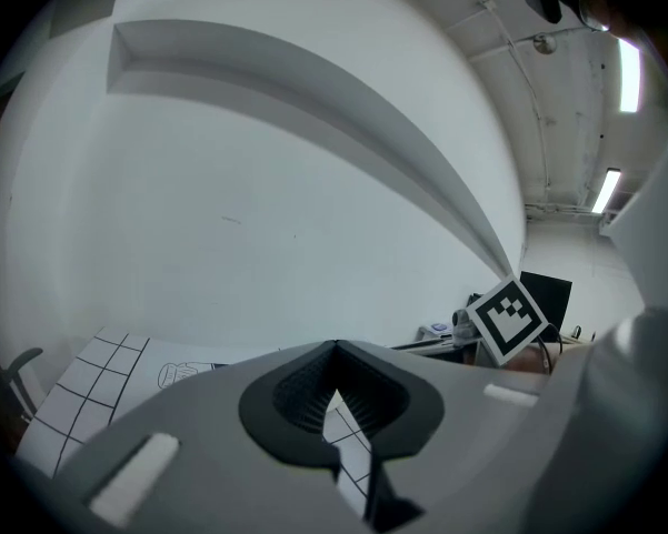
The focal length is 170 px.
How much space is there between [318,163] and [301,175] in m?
0.07

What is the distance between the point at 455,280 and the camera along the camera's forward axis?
961 mm

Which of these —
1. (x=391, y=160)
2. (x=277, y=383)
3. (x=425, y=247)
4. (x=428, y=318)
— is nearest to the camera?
(x=277, y=383)

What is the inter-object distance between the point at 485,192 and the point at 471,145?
281 millimetres

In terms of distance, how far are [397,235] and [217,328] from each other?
68.6cm

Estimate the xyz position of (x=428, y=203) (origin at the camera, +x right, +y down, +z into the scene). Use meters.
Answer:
(0.442, -0.296, 0.689)

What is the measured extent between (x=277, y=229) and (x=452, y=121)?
862 mm

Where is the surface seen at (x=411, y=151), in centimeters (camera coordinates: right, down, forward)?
(28.7, -43.0, 51.0)

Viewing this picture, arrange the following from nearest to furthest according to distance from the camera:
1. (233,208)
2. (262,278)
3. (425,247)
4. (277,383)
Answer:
1. (277,383)
2. (233,208)
3. (262,278)
4. (425,247)

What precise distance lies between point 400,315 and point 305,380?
2.509ft

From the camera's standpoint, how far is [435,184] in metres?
0.68

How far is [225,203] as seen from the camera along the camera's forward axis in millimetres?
359

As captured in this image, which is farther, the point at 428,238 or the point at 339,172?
the point at 428,238

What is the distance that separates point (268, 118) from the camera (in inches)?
13.66

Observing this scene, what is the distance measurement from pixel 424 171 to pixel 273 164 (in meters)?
0.61

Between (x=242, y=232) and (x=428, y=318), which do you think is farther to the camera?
(x=428, y=318)

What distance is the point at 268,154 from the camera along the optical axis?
1.233 feet

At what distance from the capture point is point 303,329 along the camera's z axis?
1.723 ft

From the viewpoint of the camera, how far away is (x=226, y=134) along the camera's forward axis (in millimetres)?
315

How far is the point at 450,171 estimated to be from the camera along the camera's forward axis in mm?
531

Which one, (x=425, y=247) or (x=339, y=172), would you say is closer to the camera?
(x=339, y=172)

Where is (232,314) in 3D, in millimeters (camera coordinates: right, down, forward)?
(-280, 133, 418)

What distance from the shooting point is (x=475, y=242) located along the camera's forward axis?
41.00 inches
